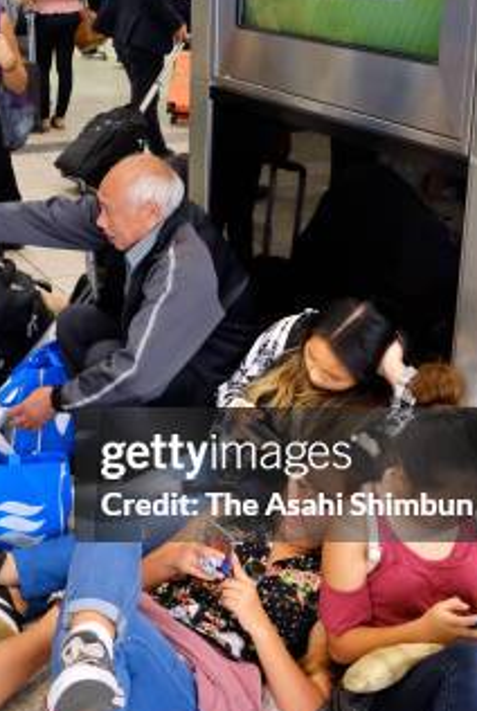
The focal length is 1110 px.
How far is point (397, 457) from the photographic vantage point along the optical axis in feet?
7.20

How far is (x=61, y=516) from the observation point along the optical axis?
2.59m

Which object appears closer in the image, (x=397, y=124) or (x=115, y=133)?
(x=397, y=124)

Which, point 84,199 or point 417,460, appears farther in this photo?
point 84,199

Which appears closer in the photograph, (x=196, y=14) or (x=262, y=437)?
(x=262, y=437)

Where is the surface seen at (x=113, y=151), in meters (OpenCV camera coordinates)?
(-0.34, -0.55, 2.95)

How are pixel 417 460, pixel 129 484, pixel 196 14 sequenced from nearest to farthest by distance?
pixel 417 460
pixel 129 484
pixel 196 14

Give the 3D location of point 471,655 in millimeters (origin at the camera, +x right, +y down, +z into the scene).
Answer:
(372, 479, 1866)

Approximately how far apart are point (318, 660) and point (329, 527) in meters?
0.30

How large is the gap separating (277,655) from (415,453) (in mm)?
461

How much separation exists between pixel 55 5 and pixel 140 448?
19.4ft

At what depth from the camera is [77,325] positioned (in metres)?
2.95

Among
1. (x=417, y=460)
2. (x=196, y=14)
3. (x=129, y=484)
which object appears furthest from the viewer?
(x=196, y=14)

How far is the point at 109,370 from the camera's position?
8.29 feet

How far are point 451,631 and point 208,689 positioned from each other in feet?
1.51

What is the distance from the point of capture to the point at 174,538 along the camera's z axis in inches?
99.7

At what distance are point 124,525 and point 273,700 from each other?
18.2 inches

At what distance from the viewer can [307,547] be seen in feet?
7.96

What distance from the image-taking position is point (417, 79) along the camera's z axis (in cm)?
240

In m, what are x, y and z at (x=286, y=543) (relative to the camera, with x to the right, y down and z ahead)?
(0.10, 0.40, 2.45)

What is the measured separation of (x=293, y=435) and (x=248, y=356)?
0.34 meters

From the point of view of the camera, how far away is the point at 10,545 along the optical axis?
2.59 m

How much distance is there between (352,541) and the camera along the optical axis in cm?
210
